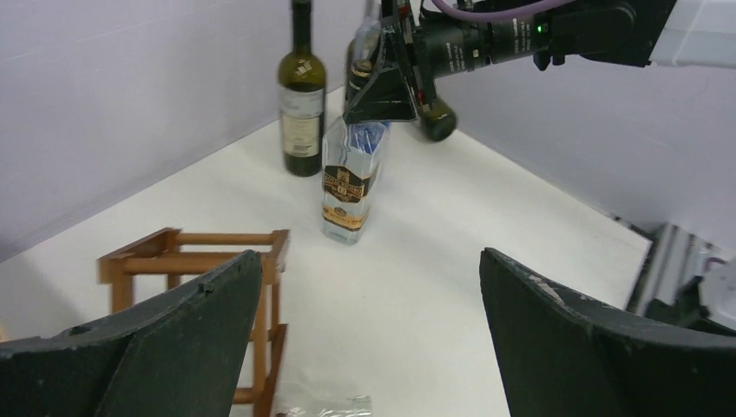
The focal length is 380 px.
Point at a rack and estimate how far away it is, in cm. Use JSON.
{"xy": [160, 243], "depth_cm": 36.2}
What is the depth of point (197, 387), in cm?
9.4
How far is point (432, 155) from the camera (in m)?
0.76
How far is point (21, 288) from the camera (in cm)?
48.8
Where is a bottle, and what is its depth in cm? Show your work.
Pixel: (302, 74)
Edge pixels: (279, 88), (325, 88)
Size in pixels = 325 - 279 = 46 px
True size: about 6.7 cm
Depth = focal length * true size / size in pixels = 380 * 6.7 / 46 = 55.3 cm
